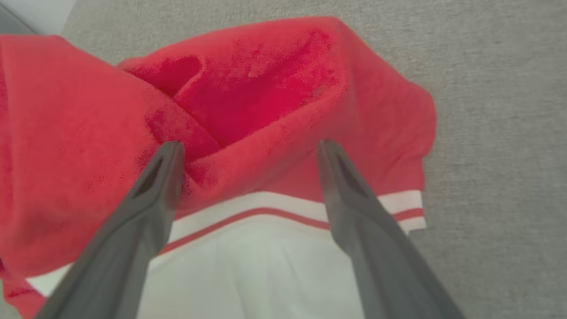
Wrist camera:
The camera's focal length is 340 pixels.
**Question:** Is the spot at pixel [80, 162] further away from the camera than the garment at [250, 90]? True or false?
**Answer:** false

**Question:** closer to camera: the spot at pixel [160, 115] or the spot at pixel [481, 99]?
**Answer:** the spot at pixel [160, 115]

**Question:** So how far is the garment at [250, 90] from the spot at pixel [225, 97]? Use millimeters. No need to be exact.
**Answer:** 10 millimeters

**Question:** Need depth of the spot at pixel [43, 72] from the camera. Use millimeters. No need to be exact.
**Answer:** 112 millimeters

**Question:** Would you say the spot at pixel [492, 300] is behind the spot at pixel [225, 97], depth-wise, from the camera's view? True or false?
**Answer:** true

